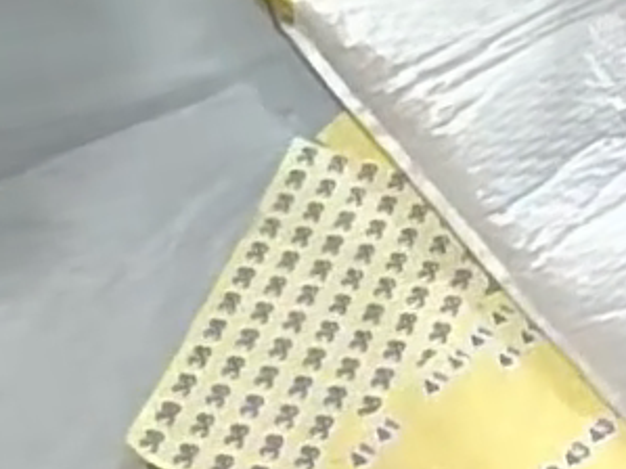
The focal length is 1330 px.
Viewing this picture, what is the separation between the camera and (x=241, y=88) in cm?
61.4

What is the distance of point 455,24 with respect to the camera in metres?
0.59

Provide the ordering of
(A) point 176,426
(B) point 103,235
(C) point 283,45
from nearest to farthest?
(A) point 176,426 → (B) point 103,235 → (C) point 283,45

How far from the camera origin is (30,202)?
0.58 m

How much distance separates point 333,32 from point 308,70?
0.02 metres

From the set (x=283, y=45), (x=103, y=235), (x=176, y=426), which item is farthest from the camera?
(x=283, y=45)

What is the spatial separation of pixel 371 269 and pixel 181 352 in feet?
0.28

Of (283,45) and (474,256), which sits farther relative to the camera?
(283,45)

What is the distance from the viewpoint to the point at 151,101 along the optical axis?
2.015 feet

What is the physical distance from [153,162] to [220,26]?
3.49 inches

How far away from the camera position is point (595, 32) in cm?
58.0

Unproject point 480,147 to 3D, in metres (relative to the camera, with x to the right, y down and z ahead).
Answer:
(0.070, -0.037, 0.554)

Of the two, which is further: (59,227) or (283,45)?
(283,45)

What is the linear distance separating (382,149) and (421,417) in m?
0.14

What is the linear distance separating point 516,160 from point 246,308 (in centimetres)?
12.8

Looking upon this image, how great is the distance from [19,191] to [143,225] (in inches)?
2.36

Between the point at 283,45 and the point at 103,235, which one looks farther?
the point at 283,45

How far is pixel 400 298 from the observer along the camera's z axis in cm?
53.5

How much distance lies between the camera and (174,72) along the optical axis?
2.047 feet

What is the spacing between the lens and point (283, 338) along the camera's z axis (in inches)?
20.68

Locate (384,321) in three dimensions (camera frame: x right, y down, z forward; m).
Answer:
(0.028, 0.034, 0.528)

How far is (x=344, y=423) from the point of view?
497 millimetres

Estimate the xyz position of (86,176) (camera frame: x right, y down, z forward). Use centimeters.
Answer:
(-9.9, -2.5, 58.7)
